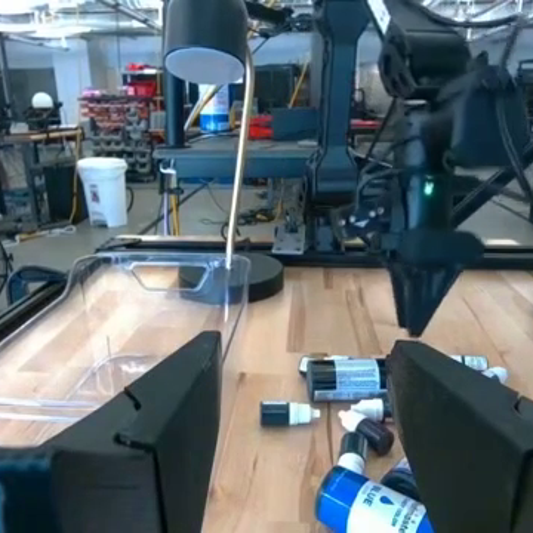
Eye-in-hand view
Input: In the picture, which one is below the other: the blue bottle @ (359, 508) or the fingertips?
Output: The blue bottle @ (359, 508).
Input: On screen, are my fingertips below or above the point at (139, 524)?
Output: Above.
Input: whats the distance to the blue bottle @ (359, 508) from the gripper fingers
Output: 7.5 inches.
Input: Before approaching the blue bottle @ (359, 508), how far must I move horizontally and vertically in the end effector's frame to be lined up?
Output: Right: 1.6 inches, down: 6.1 inches.
